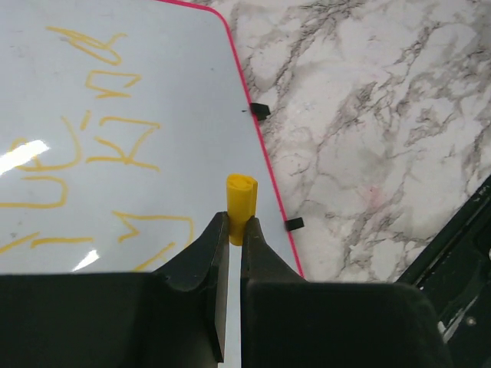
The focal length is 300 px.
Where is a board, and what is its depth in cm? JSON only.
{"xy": [128, 124], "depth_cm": 28.5}
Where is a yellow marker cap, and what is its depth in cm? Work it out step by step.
Pixel: (241, 185)
Endpoints: (227, 210), (255, 210)
Size in pixels = 255 - 227 = 28 px
Actual size ≈ 1.2 cm
Depth = focal length × actual size / size in pixels = 300 × 1.2 / 28 = 12.9 cm
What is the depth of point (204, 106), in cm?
33.9
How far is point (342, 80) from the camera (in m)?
0.423
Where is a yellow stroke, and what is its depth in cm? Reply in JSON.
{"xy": [75, 37], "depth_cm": 27.6}
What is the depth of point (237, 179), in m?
0.129
